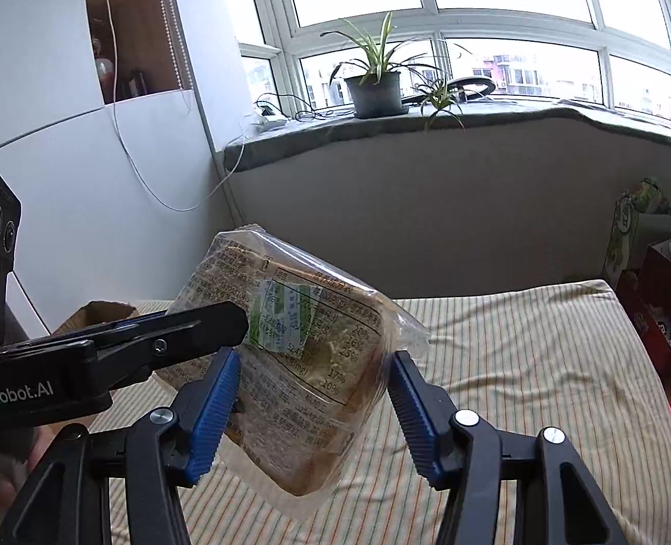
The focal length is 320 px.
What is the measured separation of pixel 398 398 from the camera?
0.101m

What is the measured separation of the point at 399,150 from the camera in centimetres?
67.6

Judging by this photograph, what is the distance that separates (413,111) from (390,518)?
79.0 centimetres

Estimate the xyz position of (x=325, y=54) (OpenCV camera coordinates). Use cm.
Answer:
(-2.4, -101.9, 123.6)

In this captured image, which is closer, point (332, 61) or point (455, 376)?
point (455, 376)

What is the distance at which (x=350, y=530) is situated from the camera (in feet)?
0.574

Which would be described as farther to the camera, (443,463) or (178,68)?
(178,68)

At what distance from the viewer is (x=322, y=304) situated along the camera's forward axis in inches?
4.71

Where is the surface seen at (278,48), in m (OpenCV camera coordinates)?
(-0.241, -1.041, 1.187)

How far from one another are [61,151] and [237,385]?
1.848ft

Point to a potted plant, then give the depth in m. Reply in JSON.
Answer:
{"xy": [374, 87], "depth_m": 0.680}

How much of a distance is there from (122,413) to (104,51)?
91.2 cm

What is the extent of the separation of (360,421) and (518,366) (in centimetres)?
24.5

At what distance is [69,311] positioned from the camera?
15.71 inches

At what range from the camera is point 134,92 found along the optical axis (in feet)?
2.090

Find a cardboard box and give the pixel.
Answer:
[99, 316]

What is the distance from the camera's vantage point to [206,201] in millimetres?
780

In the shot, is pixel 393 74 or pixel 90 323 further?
pixel 393 74

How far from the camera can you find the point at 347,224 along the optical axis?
0.802 m
